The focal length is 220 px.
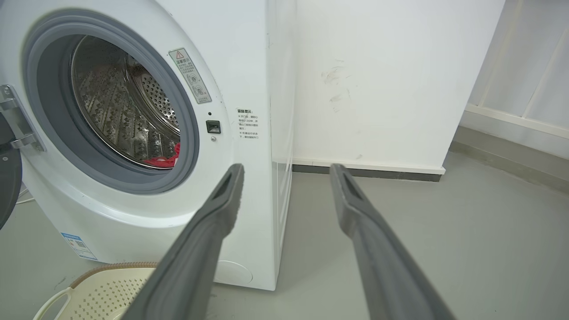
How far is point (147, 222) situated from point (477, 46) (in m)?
1.181

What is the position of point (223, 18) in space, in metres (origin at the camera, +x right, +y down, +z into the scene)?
(-0.072, -0.170, 0.266)

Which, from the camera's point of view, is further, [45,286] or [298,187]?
[298,187]

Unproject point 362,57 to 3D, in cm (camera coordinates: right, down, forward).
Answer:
(29.9, -37.5, 81.4)

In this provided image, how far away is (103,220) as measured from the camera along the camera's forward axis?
51.4cm

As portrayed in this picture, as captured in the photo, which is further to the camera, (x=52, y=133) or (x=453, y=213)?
(x=453, y=213)

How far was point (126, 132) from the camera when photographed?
0.625 m

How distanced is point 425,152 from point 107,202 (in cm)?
115.6

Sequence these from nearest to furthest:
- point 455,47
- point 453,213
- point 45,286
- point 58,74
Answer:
point 58,74, point 45,286, point 455,47, point 453,213

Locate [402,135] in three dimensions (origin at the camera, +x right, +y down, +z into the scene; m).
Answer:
(0.521, -0.093, 0.941)

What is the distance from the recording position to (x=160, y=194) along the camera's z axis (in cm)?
47.2

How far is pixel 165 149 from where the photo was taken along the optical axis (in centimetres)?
65.2

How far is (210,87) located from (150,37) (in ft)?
0.345

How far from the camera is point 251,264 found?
52.5 centimetres

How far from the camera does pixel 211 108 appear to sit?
0.350 m

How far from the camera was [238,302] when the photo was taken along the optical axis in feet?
1.895

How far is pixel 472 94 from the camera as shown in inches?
46.43

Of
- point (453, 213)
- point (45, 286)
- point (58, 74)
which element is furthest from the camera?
point (453, 213)

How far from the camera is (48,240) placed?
726 millimetres

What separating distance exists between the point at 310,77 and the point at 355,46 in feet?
0.639

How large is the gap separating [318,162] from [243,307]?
0.671 meters

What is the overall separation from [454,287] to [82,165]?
100.0cm
